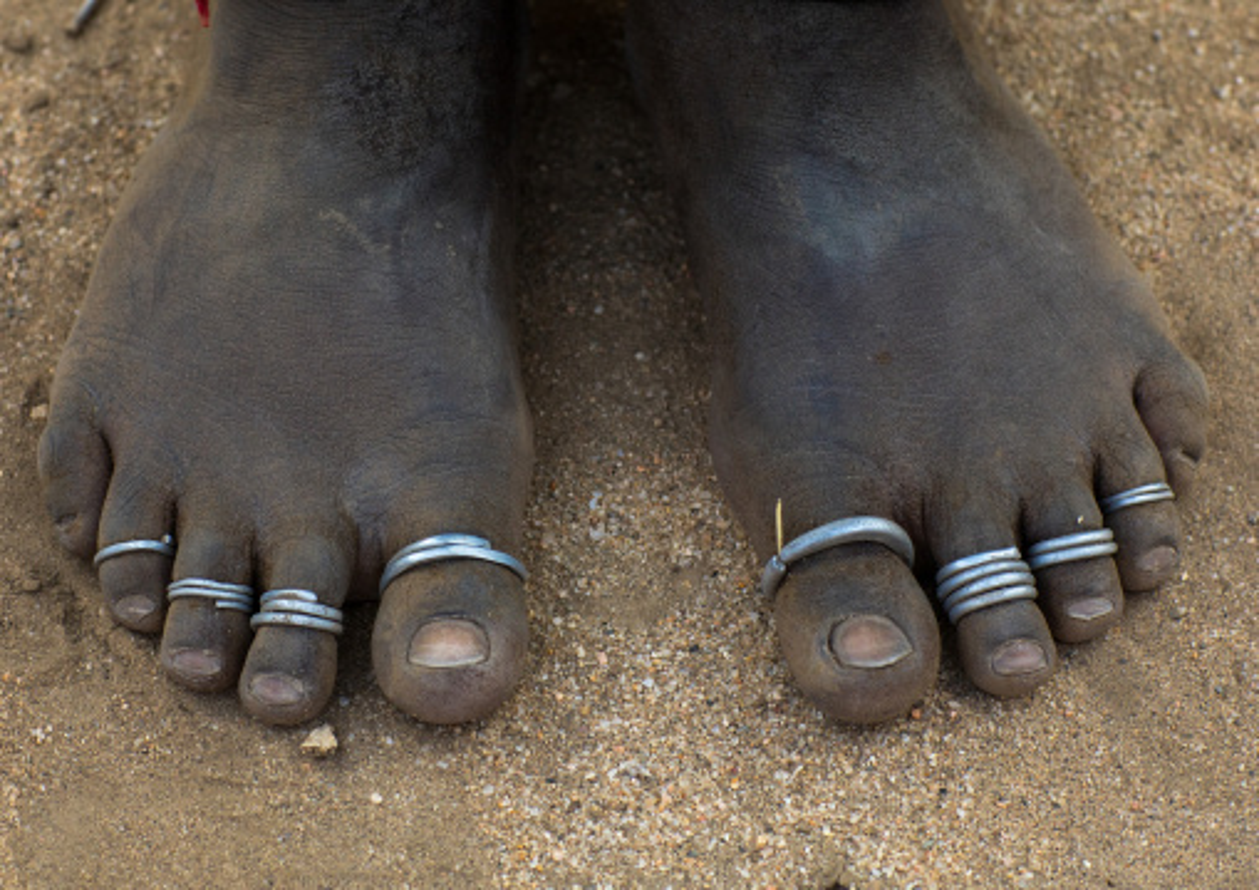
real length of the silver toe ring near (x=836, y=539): 2.5 centimeters.
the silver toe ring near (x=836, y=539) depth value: 34.5 centimeters.
